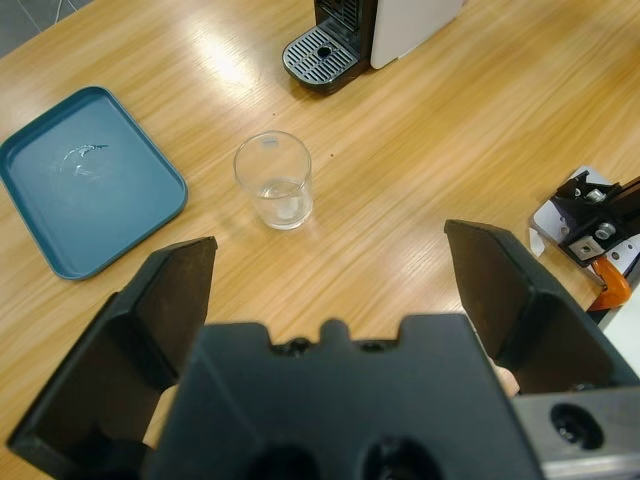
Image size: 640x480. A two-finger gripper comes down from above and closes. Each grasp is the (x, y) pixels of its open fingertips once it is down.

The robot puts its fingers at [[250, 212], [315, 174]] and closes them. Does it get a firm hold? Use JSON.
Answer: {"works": true}

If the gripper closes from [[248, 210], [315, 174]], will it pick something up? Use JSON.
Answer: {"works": true}

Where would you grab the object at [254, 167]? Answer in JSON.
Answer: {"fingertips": [[245, 207], [319, 187]]}

